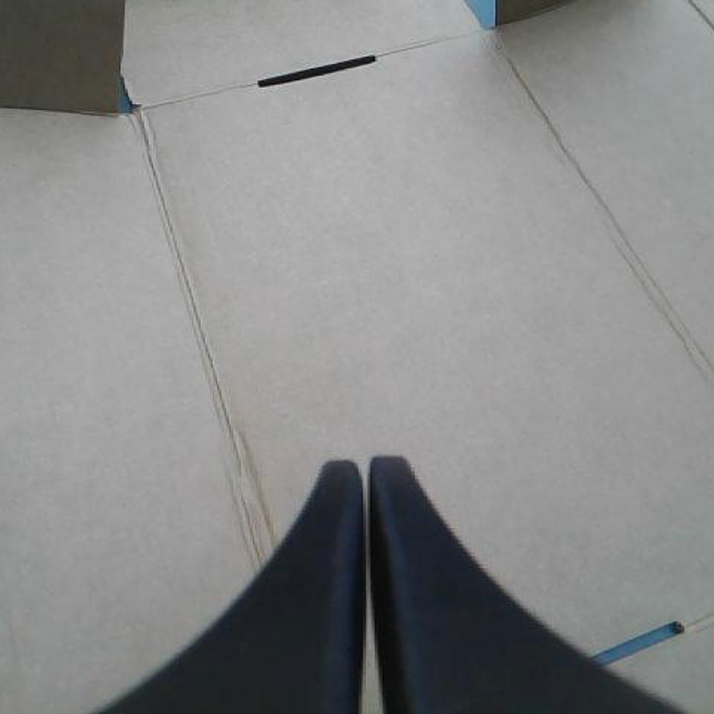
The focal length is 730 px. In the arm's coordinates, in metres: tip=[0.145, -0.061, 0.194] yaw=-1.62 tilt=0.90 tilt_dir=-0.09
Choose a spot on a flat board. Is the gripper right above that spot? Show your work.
Flat board: pixel (409, 268)
Where the gripper would land: (344, 654)
Offset right in the picture ≈ 0.036 m
Offset up in the picture ≈ 0.178 m
Picture right, in the arm's axes = (cos(yaw), sin(yaw)) = (cos(-1.62), sin(-1.62)) = (-0.049, -0.999)
Picture up, in the arm's axes = (-sin(yaw), cos(yaw)) = (0.999, -0.049)
Move = offset right · picture right + offset up · picture up = 0.036 · (-0.049, -0.999) + 0.178 · (0.999, -0.049) = (0.176, -0.045) m
Goal = tip + move = (0.145, -0.061) + (0.176, -0.045) = (0.321, -0.106) m
Distance to move = √(0.176² + (-0.045)²) = 0.182 m
Lined up (within 0.02 m)? 0.182 ≥ 0.02, so no
